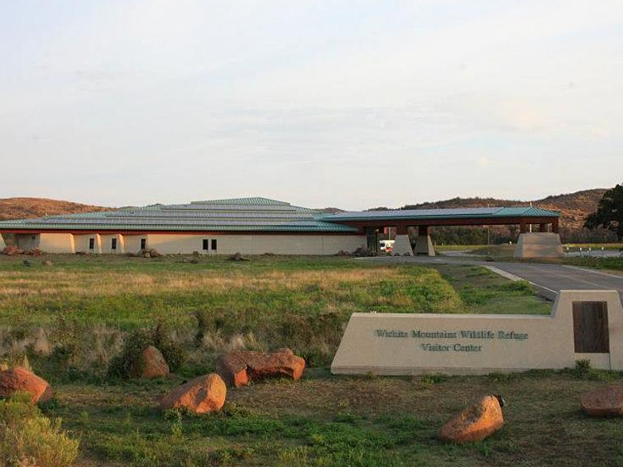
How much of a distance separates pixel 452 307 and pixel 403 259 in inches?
1438

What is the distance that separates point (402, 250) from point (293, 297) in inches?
1632

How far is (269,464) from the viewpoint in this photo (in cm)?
819

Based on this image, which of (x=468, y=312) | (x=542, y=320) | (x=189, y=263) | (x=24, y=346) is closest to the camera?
(x=542, y=320)

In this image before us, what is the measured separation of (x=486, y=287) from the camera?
31.5m

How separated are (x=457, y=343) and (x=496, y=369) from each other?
2.43 ft

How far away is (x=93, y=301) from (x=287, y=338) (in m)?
10.8

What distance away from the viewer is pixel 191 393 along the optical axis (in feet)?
33.9

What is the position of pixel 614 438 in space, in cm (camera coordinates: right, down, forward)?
(336, 228, 873)

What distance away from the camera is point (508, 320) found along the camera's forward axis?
12.8m

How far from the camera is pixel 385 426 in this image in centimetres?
981

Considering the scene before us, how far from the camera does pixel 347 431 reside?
30.9 ft

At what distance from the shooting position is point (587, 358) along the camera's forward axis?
41.8ft

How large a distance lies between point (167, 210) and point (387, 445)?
68195 millimetres

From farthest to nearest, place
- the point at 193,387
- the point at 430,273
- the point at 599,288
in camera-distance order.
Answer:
the point at 430,273 → the point at 599,288 → the point at 193,387

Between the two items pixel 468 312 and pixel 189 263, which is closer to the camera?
pixel 468 312

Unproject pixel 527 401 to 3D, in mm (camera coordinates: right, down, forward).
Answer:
(2977, 2317, 10831)

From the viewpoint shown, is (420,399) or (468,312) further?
(468,312)

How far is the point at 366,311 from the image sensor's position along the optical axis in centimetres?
2243

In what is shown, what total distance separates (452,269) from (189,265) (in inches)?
670

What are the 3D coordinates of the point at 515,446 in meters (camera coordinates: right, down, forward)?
(2.25, 2.35, 8.65)

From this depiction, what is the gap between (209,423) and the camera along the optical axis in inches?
383

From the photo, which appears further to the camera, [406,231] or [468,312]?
[406,231]
